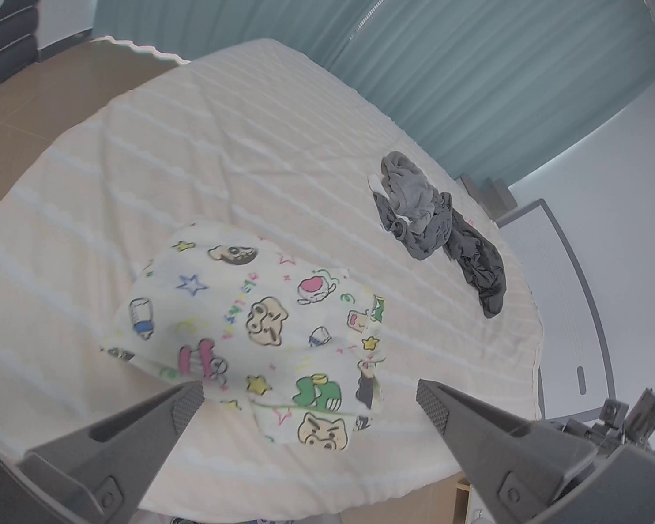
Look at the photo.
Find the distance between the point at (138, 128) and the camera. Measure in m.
~0.261 m
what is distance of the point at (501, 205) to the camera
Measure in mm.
~1617 mm
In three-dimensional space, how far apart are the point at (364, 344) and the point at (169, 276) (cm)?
~23.8 cm
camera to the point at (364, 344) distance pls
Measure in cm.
~28.2 cm
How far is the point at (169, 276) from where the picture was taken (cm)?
~18.3 cm
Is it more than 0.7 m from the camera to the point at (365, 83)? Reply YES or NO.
YES
